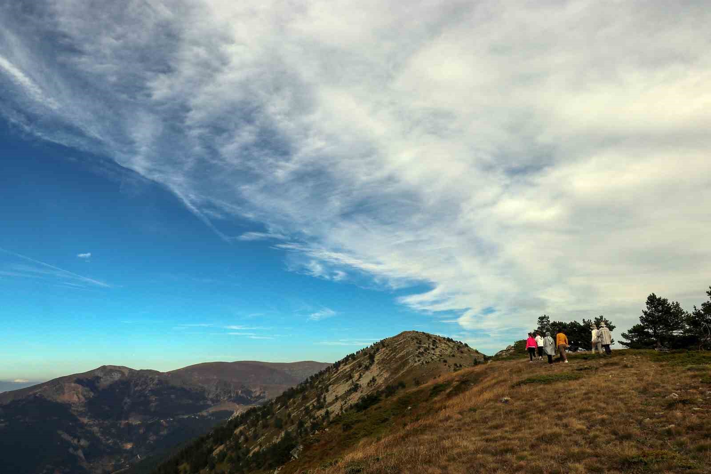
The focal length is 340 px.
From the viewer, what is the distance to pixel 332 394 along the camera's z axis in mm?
56906

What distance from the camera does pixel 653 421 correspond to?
13.3 meters

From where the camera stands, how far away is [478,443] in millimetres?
14250

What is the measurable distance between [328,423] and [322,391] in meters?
23.0

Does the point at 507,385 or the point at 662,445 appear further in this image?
the point at 507,385

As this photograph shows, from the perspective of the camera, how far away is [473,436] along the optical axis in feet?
50.5

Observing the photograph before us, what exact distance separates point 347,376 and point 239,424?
1377 inches

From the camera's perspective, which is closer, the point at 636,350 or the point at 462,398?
the point at 462,398

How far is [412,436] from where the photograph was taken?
59.0 ft

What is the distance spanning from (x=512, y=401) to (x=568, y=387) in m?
3.46

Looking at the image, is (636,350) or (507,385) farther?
(636,350)

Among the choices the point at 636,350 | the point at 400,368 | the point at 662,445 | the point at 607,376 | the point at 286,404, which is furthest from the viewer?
the point at 286,404

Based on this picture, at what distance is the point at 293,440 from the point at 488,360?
2774 centimetres

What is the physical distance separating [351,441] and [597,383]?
16.7m

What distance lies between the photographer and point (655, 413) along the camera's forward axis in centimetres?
1408

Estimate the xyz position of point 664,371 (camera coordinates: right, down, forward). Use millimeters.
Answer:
(18355, 7969, 20469)

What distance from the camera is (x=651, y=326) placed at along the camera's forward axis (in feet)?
160

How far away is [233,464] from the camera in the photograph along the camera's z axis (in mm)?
50375

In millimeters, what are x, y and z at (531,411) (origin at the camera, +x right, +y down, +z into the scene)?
(9007, 8894, 17594)

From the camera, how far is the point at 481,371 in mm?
32531

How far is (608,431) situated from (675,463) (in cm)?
355

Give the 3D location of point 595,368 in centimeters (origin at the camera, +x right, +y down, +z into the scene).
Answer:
(1682, 924, 2414)

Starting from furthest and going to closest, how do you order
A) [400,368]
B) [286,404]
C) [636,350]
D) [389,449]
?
[286,404]
[400,368]
[636,350]
[389,449]
